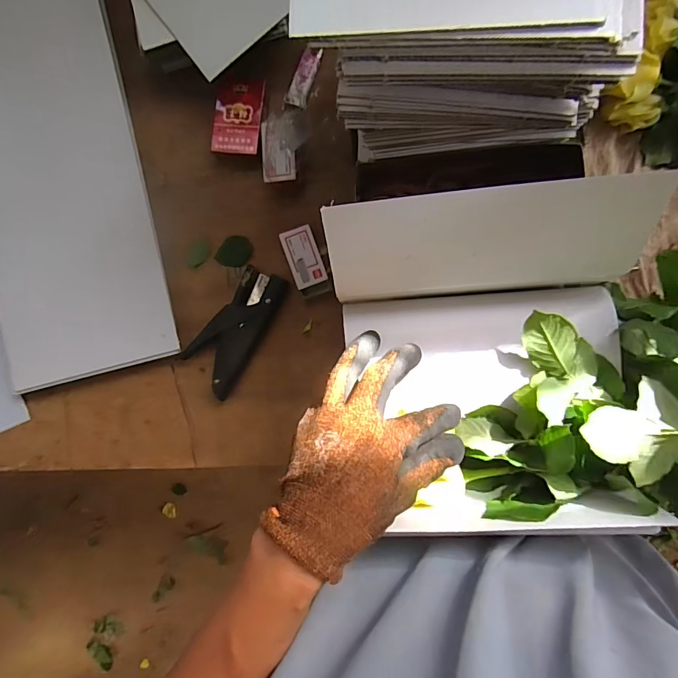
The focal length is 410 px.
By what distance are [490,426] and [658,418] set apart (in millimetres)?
105

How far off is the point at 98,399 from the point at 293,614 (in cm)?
40.1

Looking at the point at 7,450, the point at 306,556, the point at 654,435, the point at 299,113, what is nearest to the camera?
the point at 306,556

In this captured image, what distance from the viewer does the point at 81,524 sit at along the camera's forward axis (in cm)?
148.7

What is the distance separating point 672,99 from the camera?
1.315 feet

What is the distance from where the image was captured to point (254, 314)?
1.543 ft

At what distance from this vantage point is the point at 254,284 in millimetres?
471

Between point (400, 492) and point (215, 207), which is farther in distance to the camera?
point (215, 207)

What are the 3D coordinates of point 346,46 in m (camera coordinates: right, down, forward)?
(0.004, -0.155, 0.216)

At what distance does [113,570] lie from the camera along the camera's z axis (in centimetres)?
156.4

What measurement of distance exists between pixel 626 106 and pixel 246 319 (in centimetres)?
45.7

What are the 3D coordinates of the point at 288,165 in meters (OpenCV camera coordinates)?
(-0.056, -0.193, 0.455)

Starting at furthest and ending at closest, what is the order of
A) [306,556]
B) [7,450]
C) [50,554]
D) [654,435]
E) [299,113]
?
[50,554], [7,450], [299,113], [654,435], [306,556]

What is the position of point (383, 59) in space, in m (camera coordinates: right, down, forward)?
(0.025, -0.156, 0.227)

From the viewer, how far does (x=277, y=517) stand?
0.26m

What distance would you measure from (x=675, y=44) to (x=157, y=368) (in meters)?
0.65

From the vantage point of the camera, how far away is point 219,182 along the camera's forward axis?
49.1 centimetres

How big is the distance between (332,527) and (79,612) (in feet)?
6.42

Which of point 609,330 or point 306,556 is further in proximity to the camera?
point 609,330

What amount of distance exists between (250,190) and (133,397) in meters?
0.29

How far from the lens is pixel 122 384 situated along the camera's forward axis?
0.51 m

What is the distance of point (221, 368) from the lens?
474mm

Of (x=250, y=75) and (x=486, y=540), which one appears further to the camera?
(x=250, y=75)
